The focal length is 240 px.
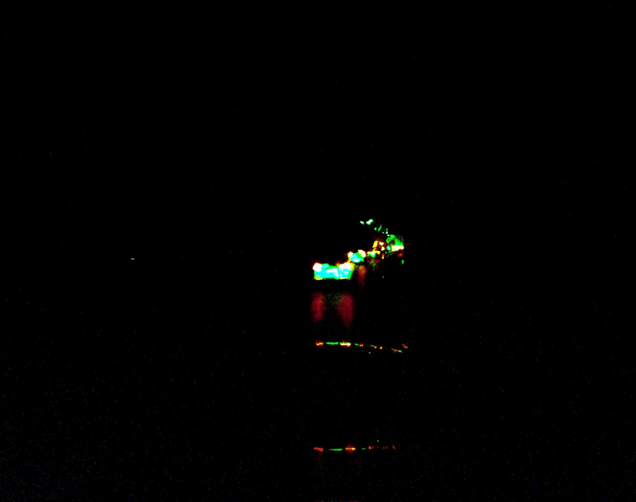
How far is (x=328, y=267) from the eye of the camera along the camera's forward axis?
9.86m

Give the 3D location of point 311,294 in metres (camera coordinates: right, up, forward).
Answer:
(-0.38, -1.56, 8.38)

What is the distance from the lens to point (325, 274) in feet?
32.4

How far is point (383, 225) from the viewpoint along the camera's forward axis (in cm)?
5932

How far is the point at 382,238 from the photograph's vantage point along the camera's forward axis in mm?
59537

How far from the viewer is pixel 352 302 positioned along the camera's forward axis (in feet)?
23.1

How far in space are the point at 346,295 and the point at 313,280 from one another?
2.19 m

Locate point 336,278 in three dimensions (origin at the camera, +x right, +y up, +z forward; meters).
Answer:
(0.58, -1.18, 9.75)

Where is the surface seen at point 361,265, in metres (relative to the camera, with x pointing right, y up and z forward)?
(4.06, -1.67, 24.85)

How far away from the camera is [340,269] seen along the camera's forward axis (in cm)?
984

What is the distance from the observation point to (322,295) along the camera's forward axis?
8189 millimetres

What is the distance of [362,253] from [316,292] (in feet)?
53.9

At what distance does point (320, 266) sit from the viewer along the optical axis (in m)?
9.91

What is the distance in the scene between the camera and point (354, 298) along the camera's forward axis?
7658 millimetres
